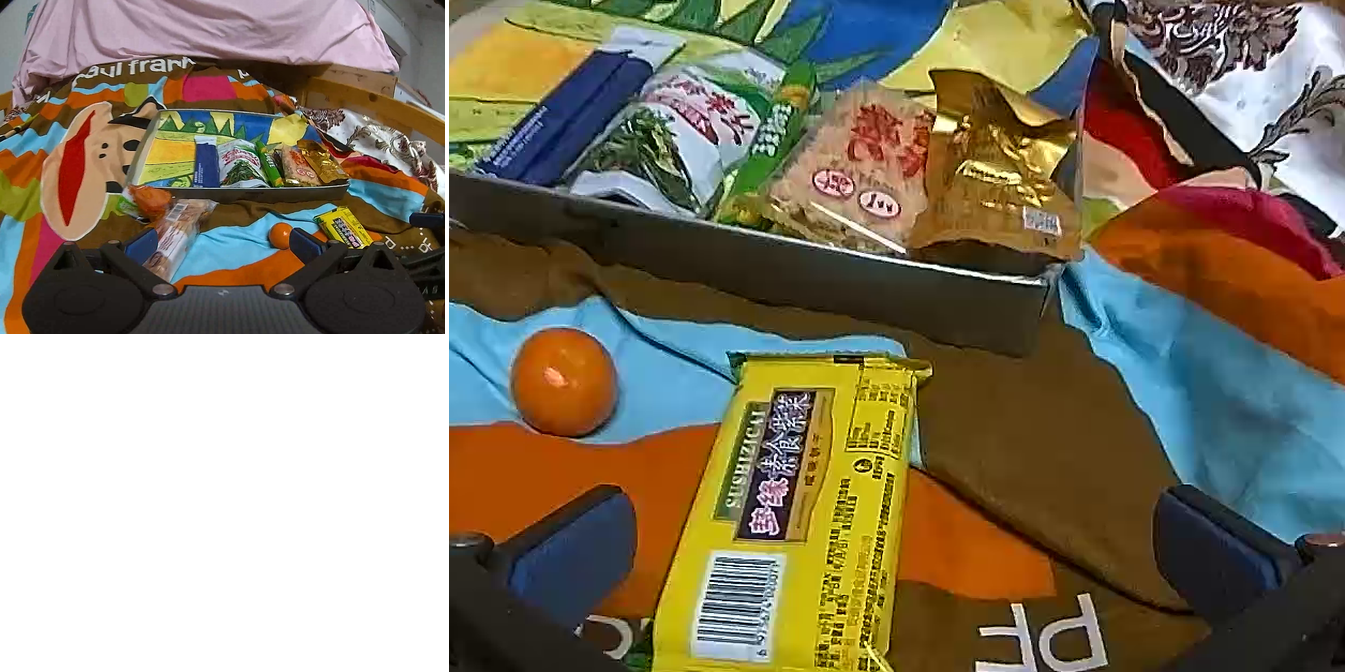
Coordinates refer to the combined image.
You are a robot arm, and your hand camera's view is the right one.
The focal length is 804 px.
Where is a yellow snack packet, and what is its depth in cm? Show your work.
Position in the image: (797, 524)
Edges: (687, 514), (900, 535)
Span in the image = √((900 - 687)² + (535 - 514)²) = 214 px
Physical span ≈ 5.1 cm
Distance from the camera = focal length · physical span / span in the image = 804 · 5.1 / 214 = 19.2 cm
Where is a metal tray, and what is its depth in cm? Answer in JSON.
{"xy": [715, 245], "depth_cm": 27.1}
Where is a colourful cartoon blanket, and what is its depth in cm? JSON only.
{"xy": [1207, 377], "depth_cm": 23.2}
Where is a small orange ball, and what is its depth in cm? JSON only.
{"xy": [563, 381], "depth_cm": 22.4}
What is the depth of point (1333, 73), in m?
0.340
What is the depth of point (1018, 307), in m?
0.266
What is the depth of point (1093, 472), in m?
0.218
